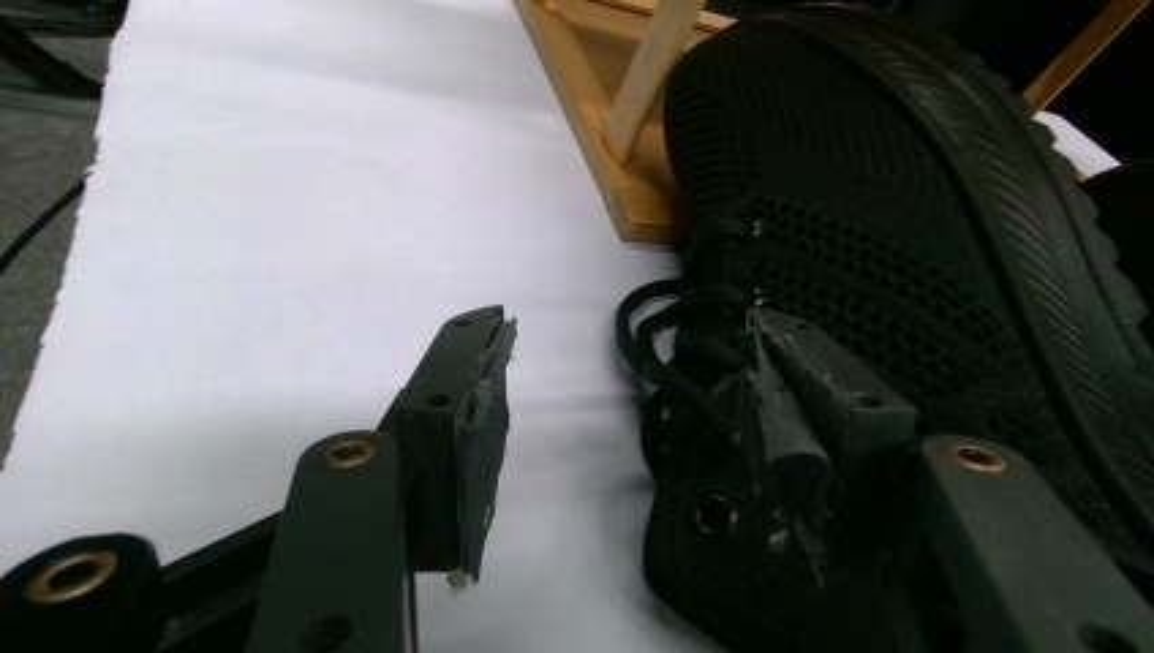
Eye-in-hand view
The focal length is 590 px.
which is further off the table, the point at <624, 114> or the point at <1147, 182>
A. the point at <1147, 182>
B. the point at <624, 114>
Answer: A.
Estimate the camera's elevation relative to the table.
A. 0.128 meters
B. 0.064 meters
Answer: A.
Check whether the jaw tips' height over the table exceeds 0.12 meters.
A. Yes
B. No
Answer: B.
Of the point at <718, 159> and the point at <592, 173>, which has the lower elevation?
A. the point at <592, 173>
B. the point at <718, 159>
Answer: A.
